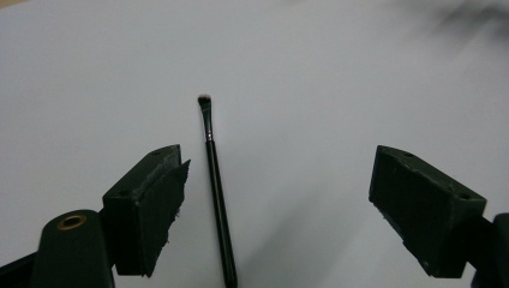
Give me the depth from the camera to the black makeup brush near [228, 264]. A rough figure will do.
154 mm
